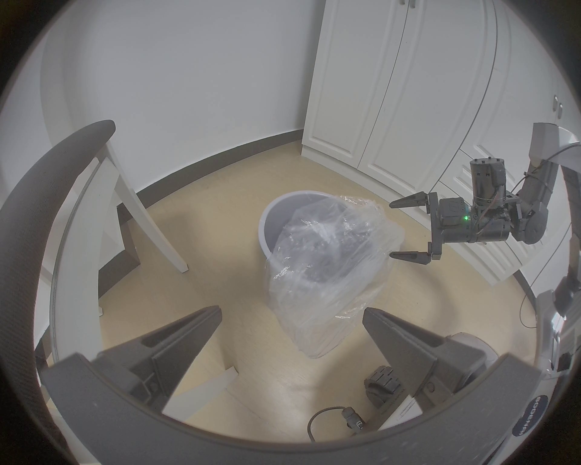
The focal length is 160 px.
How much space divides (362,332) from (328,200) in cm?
38.8

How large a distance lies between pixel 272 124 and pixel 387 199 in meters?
0.853

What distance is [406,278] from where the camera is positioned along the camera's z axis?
51.2 cm

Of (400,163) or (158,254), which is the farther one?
(400,163)

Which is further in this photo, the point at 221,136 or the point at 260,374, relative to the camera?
the point at 221,136

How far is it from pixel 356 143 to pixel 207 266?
88.9 centimetres

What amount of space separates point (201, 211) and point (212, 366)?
55.7 centimetres

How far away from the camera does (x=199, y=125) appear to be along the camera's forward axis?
1.862ft

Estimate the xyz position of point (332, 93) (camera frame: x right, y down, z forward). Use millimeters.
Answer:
(219, -717, 631)

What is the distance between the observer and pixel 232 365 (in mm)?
302

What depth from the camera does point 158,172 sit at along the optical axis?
542 mm

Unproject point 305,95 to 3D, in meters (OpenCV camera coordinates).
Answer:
(0.113, -1.009, 0.920)

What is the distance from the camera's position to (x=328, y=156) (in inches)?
35.29

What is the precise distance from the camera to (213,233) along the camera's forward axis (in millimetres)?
543

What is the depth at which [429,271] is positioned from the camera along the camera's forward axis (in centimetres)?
54.0

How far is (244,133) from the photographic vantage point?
789mm

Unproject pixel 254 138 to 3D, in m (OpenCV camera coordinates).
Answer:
(-0.219, -0.583, 0.869)

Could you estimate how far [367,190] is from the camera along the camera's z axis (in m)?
0.849

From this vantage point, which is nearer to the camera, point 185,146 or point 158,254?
point 158,254

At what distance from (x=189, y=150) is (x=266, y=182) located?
0.410 metres

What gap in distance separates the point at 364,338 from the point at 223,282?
0.449 meters

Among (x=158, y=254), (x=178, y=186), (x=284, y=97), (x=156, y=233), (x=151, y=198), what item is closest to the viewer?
(x=156, y=233)

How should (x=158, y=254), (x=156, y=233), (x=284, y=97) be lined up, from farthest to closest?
(x=284, y=97) → (x=158, y=254) → (x=156, y=233)
